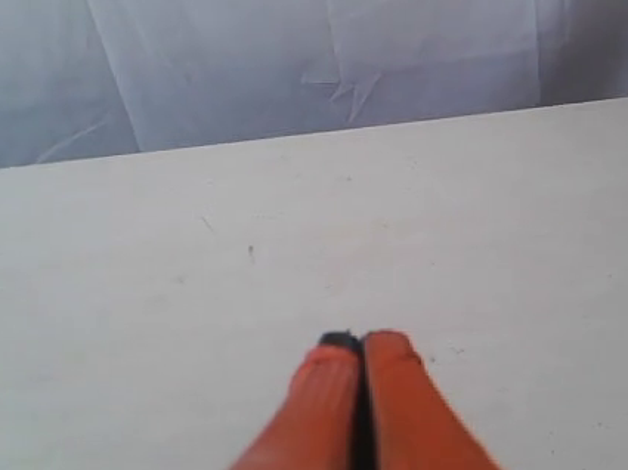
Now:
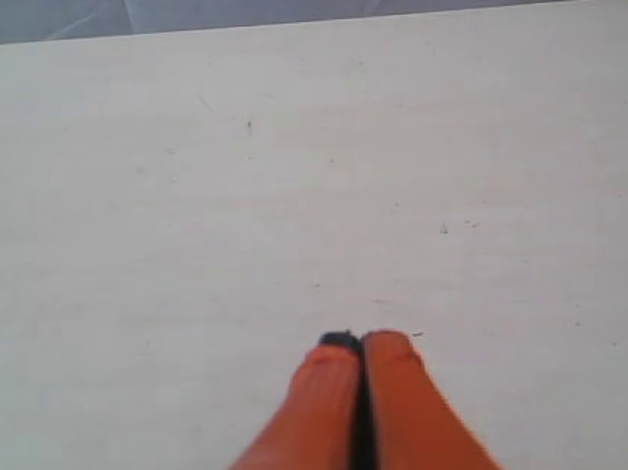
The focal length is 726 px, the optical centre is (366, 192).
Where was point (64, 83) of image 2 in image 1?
[78, 208]
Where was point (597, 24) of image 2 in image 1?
[562, 133]
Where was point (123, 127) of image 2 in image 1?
[136, 254]
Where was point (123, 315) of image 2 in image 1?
[149, 452]
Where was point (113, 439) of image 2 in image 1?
out of view
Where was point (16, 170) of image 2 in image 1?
[42, 303]
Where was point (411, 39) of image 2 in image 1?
[394, 152]
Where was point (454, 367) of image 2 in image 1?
out of view
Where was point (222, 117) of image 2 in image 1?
[226, 241]
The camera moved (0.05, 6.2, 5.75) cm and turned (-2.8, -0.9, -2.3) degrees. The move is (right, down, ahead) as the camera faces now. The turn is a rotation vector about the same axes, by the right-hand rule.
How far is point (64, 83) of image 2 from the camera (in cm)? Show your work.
In image 1: (78, 208)
Lens distortion: small
With the camera's turn undone = (78, 208) rotated by (2.8, 0.9, 2.3) degrees = (91, 161)
Disparity in y = 161 - 83 = 78 px
Pixels from centre = 161 - 192 = -31 px
Depth = (focal length * move down - pixels from centre * move ahead) / disparity = (726 * 6.2 - (-31) * 5.75) / 78 = (4501.2 - (-178.25)) / 78 = 4679.45 / 78 = 60.0 cm
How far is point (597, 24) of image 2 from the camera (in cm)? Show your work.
In image 1: (562, 133)
Lens distortion: small
With the camera's turn undone = (562, 133) rotated by (2.8, 0.9, 2.3) degrees = (578, 105)
Disparity in y = 105 - 24 = 81 px
Pixels from centre = 105 - 192 = -87 px
Depth = (focal length * move down - pixels from centre * move ahead) / disparity = (726 * 6.2 - (-87) * 5.75) / 81 = (4501.2 - (-500.25)) / 81 = 5001.45 / 81 = 61.7 cm
